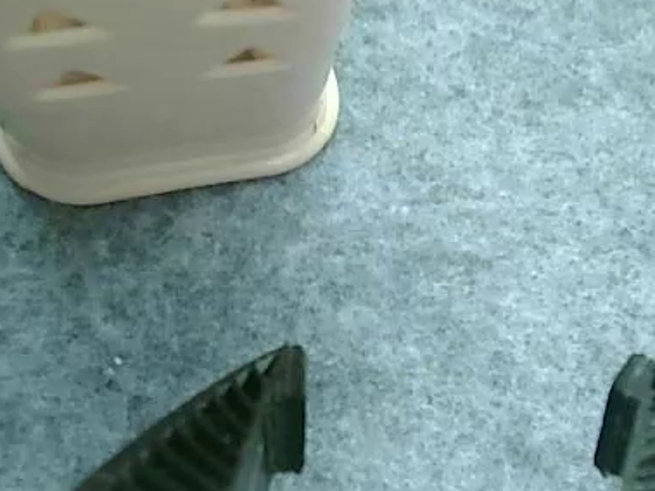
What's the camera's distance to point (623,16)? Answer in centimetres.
roughly 19.4 cm
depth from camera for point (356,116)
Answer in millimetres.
roughly 177 mm
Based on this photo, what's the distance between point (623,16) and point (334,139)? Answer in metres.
roughly 0.083 m
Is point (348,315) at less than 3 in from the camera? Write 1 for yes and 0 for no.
0
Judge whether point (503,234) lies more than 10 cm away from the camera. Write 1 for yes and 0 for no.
1
